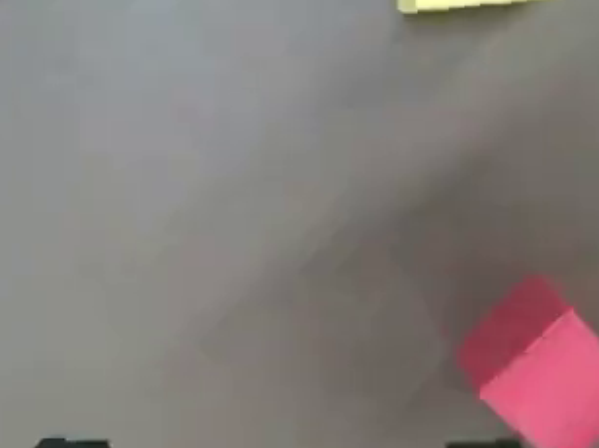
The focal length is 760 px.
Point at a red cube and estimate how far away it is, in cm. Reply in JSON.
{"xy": [555, 374], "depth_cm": 35.0}
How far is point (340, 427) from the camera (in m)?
0.42
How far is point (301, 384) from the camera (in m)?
0.41
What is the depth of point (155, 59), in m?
0.37
